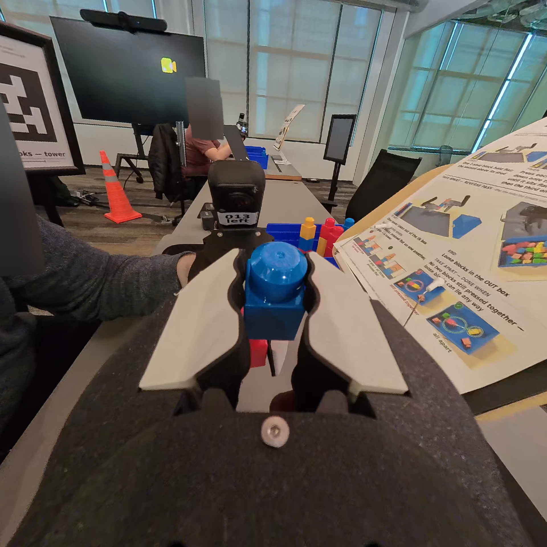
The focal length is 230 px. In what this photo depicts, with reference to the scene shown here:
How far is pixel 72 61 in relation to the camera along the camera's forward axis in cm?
280.0

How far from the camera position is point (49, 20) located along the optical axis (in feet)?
11.72

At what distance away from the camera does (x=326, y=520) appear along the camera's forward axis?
0.04m

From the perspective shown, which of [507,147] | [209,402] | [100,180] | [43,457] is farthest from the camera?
[100,180]

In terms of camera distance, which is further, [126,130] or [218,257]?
[126,130]

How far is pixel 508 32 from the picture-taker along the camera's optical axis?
398.5 centimetres

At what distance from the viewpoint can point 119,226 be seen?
2.53 m

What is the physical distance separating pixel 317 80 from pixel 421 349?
5638 mm

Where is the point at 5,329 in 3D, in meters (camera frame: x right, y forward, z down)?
(-0.355, 0.304, 0.074)

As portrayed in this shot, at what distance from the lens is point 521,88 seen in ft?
14.23

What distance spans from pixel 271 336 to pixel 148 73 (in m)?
4.14

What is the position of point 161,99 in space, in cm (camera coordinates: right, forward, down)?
(-150.6, 309.1, -234.3)

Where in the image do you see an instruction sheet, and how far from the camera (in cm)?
[461,266], 25.0 cm

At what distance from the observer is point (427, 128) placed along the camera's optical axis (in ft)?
15.67

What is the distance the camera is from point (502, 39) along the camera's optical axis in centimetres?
403.7

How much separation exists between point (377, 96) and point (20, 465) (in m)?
5.97

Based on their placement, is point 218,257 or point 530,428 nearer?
point 218,257

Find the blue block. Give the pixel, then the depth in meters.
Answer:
(273,304), 0.114 meters

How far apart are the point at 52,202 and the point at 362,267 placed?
87.3 centimetres
